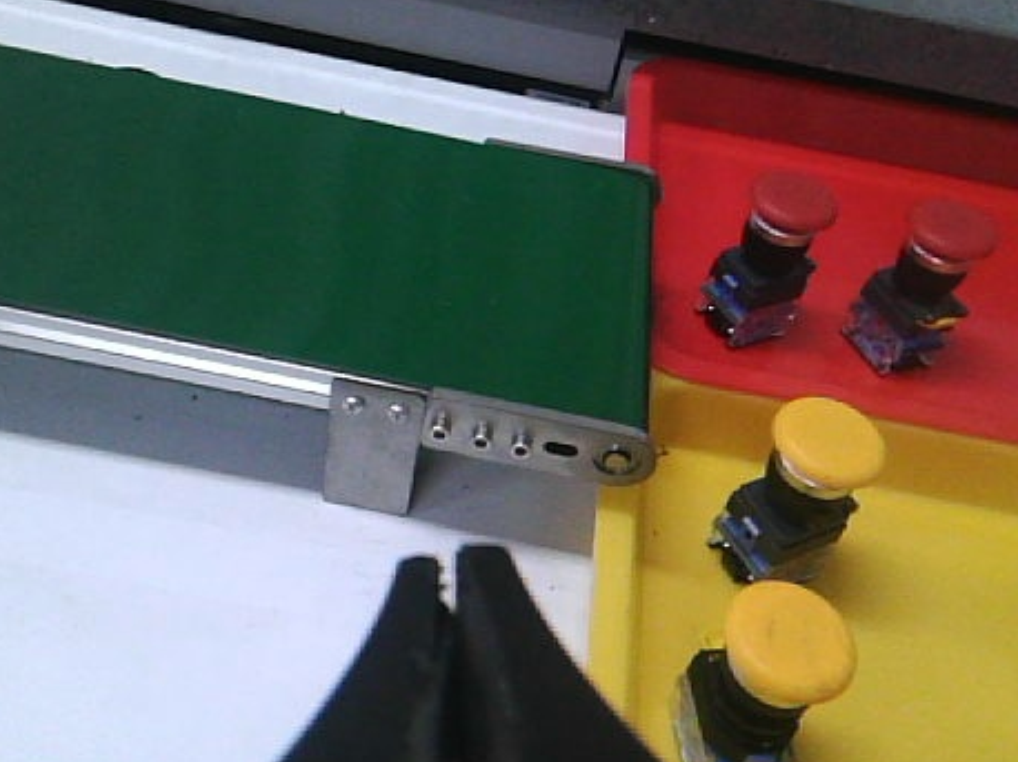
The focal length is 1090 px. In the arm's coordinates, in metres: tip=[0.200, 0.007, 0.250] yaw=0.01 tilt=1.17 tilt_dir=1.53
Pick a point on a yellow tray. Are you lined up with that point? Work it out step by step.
Yellow tray: at (985, 700)
Where the gripper would land if lowered straight down: below the image
Error right in the image ≈ 0.209 m
Error up in the image ≈ 0.131 m
Image right, in the arm's axes = (cos(yaw), sin(yaw)) = (cos(0.01), sin(0.01)) = (1.000, 0.010)
Image up, in the arm's axes = (-sin(yaw), cos(yaw)) = (-0.010, 1.000)
Move = error right × image right + error up × image up = 0.209 × (1.000, 0.010) + 0.131 × (-0.010, 1.000) = (0.208, 0.133) m
Target = tip + move = (0.200, 0.007) + (0.208, 0.133) = (0.408, 0.140) m
Distance to move = √(0.208² + 0.133²) = 0.247 m
Lined up (within 0.02 m)? 0.247 ≥ 0.02, so no
